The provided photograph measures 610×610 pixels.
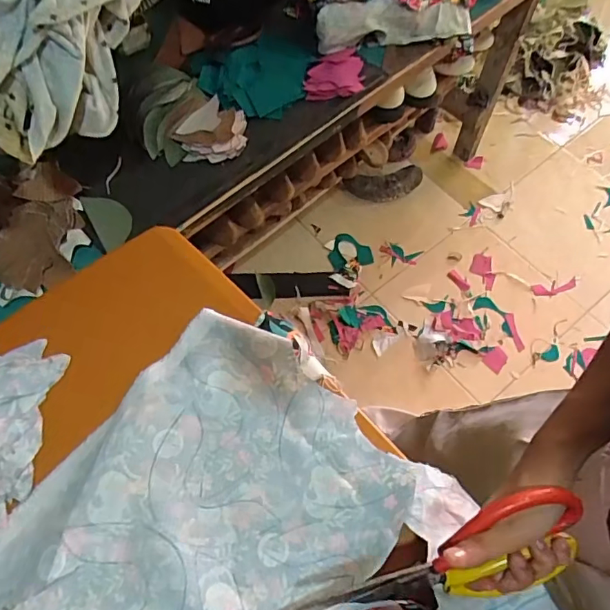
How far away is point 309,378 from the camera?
1.640 feet

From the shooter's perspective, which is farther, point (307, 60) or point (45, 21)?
point (307, 60)

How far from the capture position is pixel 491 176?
56.72 inches

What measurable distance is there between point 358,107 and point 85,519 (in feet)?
2.308

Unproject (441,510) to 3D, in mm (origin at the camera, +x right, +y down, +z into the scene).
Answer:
(121, 183, 441)

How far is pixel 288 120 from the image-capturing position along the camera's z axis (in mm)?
781

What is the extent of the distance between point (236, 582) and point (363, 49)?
2.626 ft

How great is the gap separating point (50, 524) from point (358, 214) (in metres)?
1.114

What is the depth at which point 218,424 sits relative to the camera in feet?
1.585

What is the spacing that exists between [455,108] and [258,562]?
125.9 centimetres

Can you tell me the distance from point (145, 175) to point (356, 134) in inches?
17.34

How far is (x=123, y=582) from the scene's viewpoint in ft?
1.381

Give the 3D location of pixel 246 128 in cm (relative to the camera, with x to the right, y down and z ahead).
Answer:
(-8.9, -26.8, 75.9)

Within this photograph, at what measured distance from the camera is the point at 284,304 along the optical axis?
130.0 cm

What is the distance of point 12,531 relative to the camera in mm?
449

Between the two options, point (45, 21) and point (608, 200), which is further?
point (608, 200)

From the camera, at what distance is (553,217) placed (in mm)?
1377

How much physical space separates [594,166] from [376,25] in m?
0.934

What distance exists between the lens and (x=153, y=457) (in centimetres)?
46.1

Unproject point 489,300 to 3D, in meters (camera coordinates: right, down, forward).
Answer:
(0.477, -0.012, 1.289)

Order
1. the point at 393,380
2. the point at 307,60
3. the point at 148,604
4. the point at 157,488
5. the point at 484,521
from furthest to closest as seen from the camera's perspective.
1. the point at 393,380
2. the point at 307,60
3. the point at 157,488
4. the point at 148,604
5. the point at 484,521

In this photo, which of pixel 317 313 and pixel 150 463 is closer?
pixel 150 463

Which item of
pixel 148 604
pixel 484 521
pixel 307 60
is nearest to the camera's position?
pixel 484 521
